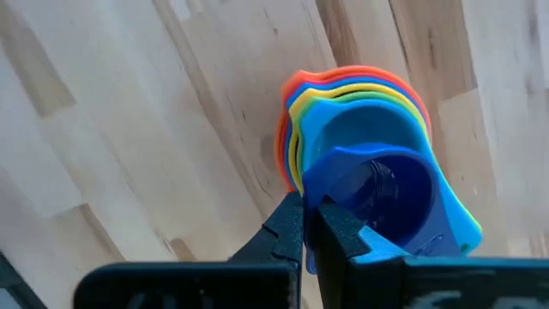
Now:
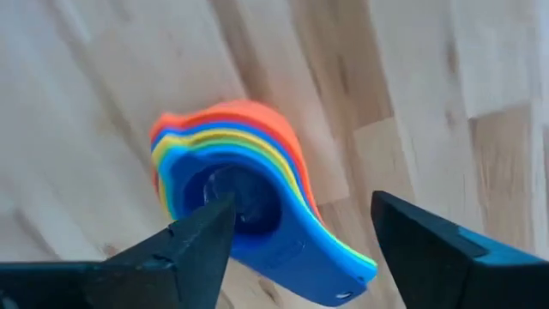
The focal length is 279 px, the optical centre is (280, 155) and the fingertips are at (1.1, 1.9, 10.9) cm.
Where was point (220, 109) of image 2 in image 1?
[354, 67]
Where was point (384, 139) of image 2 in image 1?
[466, 112]
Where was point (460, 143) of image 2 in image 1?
[539, 113]
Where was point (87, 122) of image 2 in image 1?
[174, 104]
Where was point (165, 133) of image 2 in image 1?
[306, 88]
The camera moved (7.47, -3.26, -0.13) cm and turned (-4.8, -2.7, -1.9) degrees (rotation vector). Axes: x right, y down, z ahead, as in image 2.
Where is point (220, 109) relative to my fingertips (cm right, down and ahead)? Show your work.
Same point in image 1: (354, 67)
Lens distortion: small
With the camera's turn undone = (354, 67) rotated by (4.8, 2.7, 1.9) degrees = (374, 42)
Shift in x = 374 - 220 = 154 px
Pixels from centre = 374 - 280 = 94 px
Depth = (focal length · move right - pixels from centre · move ahead) / shift = (279 · 7.47 - 94 · (-0.13)) / 154 = (2084.13 - (-12.22)) / 154 = 2096.35 / 154 = 13.6 cm
Right of the camera = (x - centre x) · depth / focal length = (220 - 280) · 13.6 / 279 = -2.9 cm
Down from the camera = (y - centre y) · depth / focal length = (109 - 155) · 13.6 / 279 = -2.2 cm
From the fingertips = (right, down, depth) - fingertips = (-2.9, -2.2, 13.6) - (1.1, 1.9, 10.9) = (-4.0, -4.1, 2.7) cm
Between the fingers? no
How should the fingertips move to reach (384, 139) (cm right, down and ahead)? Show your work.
Same point in image 1: (466, 112)
Lens distortion: small
With the camera's turn undone = (466, 112) rotated by (4.8, 2.7, 1.9) degrees = (491, 93)
Shift in x = 491 - 384 = 107 px
Pixels from centre = 491 - 280 = 211 px
Depth = (focal length · move right - pixels from centre · move ahead) / shift = (279 · 7.47 - 211 · (-0.13)) / 107 = (2084.13 - (-27.43)) / 107 = 2111.56 / 107 = 19.7 cm
Right of the camera = (x - centre x) · depth / focal length = (384 - 280) · 19.7 / 279 = 7.3 cm
Down from the camera = (y - centre y) · depth / focal length = (139 - 155) · 19.7 / 279 = -1.1 cm
From the fingertips = (right, down, depth) - fingertips = (7.3, -1.1, 19.7) - (1.1, 1.9, 10.9) = (6.2, -3.0, 8.8) cm
Between the fingers? no
